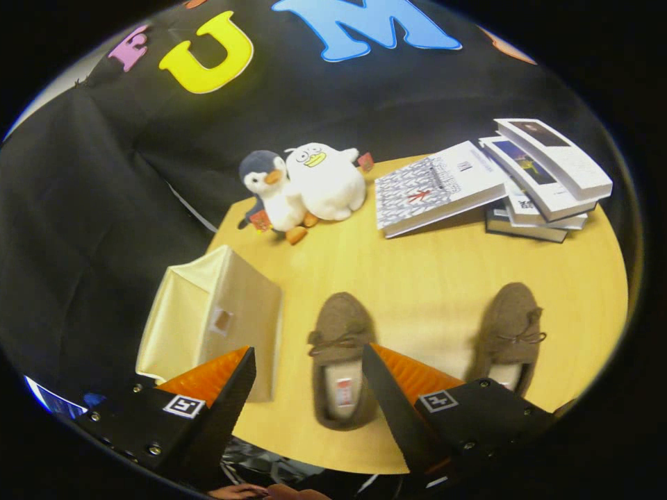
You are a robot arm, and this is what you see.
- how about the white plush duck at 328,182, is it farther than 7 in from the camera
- yes
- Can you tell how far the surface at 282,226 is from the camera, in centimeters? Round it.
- 42 cm
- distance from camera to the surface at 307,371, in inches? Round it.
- 10 in
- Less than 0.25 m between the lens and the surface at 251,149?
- no
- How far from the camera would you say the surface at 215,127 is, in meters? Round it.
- 0.49 m
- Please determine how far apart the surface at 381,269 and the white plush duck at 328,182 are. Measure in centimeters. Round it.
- 19 cm
